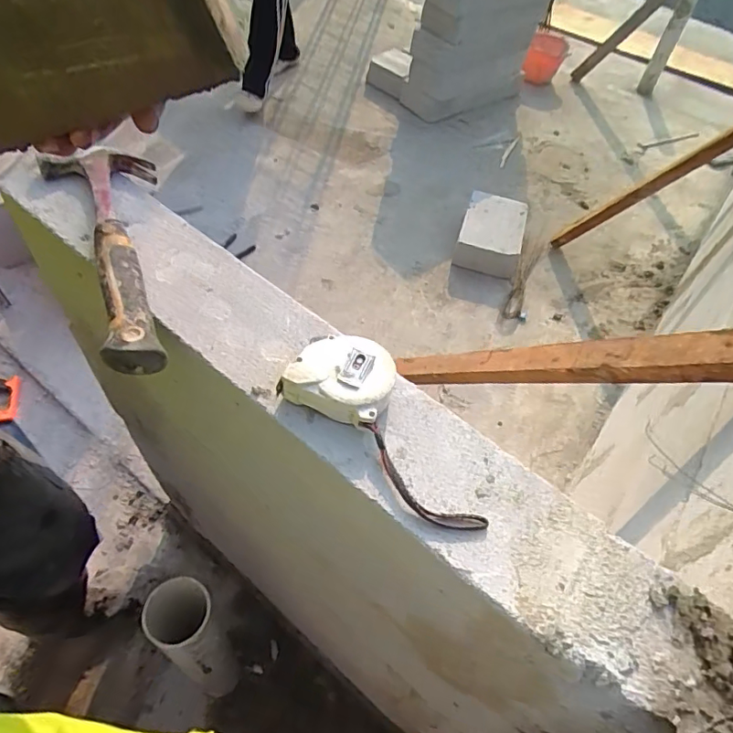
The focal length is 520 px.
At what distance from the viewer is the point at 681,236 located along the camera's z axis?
6.740 ft

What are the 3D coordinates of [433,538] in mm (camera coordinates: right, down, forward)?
(44, 114, 344)

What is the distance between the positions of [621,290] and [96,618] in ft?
5.87

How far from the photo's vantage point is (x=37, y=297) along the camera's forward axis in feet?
5.12

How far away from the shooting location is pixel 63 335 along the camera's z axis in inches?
59.11

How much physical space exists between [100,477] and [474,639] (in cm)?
110.2

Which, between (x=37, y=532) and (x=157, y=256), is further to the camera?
(x=37, y=532)

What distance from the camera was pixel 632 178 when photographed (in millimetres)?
2404

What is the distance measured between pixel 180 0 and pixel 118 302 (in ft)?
0.74

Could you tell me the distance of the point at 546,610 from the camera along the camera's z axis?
0.33 m

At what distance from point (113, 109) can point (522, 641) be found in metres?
0.40

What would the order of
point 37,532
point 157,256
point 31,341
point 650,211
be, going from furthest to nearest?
point 650,211 → point 31,341 → point 37,532 → point 157,256

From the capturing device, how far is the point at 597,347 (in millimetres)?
786

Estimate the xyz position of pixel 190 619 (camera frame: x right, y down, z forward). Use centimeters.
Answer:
(-20.9, 30.0, 61.5)

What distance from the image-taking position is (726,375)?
610mm

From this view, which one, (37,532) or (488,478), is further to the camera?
(37,532)

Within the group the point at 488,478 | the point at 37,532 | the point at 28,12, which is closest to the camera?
the point at 28,12

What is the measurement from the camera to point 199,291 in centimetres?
44.9

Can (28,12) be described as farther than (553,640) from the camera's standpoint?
No

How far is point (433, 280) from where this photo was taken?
178.3 centimetres

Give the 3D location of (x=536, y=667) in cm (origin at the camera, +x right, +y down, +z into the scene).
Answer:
(11.2, 19.7, 34.0)

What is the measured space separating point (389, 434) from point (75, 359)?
4.318 ft

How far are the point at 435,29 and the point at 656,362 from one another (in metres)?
2.38
